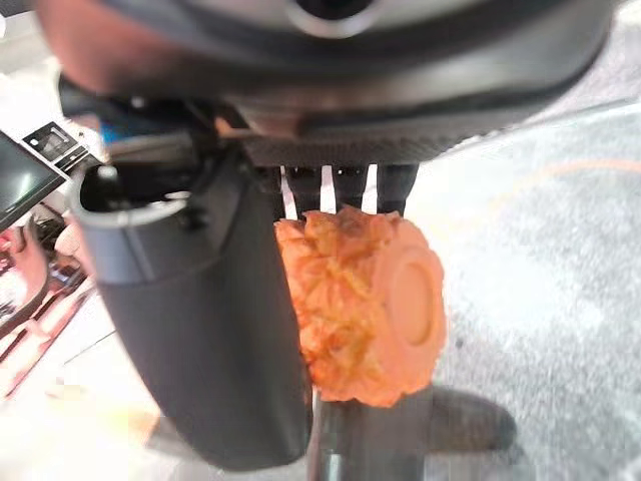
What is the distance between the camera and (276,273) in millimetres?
61

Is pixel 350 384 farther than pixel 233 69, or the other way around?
pixel 350 384

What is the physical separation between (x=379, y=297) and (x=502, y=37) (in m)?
0.067

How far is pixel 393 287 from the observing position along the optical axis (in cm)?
9.5

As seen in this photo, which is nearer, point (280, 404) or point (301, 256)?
point (280, 404)

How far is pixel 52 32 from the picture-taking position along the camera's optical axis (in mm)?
37

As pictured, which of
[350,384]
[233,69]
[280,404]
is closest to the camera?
[233,69]

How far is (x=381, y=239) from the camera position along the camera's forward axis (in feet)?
0.322

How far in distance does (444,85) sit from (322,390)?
0.082m

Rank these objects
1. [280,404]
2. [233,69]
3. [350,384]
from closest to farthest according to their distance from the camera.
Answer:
[233,69]
[280,404]
[350,384]

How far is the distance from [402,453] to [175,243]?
17.7 cm

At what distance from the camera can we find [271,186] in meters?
0.107

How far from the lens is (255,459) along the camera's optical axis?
71 millimetres

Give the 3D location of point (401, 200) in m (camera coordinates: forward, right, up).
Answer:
(0.119, 0.032, 0.020)

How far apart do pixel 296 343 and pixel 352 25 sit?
6.2 cm

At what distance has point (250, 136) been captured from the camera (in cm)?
5.5

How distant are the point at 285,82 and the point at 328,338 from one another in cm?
6.9

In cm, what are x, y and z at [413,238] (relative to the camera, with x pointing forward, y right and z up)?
(10.3, 3.2, 0.4)

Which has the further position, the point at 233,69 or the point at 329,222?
the point at 329,222

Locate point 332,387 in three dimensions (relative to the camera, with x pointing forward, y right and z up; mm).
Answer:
(90, 4, -41)

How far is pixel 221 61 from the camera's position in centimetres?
4.1

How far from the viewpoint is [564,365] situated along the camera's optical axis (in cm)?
45.3
